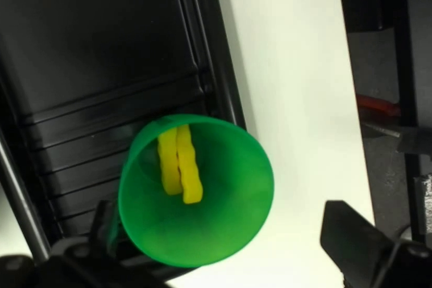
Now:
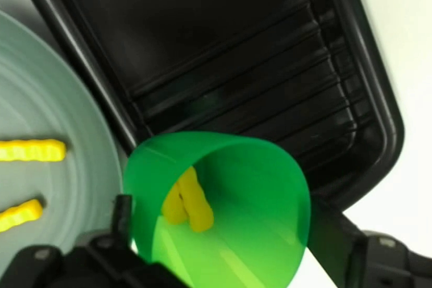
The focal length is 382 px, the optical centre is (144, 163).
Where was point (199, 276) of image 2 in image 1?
out of view
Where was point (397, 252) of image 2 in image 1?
on the gripper
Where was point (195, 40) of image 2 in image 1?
[89, 81]
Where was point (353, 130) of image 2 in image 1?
hidden
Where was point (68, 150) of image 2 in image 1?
out of view
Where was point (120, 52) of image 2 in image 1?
[13, 77]
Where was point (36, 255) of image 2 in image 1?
on the gripper
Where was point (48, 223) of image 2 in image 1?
out of view
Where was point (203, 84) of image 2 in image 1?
[92, 124]
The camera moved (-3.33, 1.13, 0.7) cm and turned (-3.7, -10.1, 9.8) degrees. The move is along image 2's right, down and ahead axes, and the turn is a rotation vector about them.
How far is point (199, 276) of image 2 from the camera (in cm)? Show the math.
In image 1: out of view, so can't triangulate
Estimated depth ≈ 18.4 cm
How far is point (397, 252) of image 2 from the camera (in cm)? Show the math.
In image 1: it moves with the camera, so can't triangulate
Estimated depth ≈ 11.4 cm
